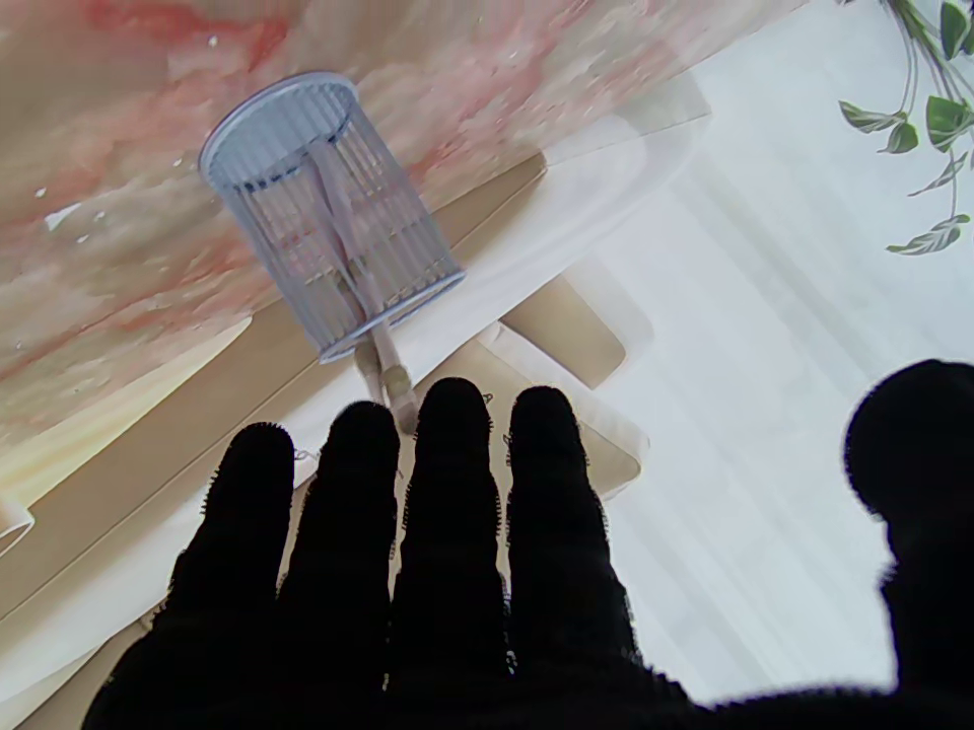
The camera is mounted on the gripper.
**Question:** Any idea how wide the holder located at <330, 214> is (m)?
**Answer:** roughly 0.107 metres

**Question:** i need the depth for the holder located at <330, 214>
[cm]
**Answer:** roughly 25.7 centimetres

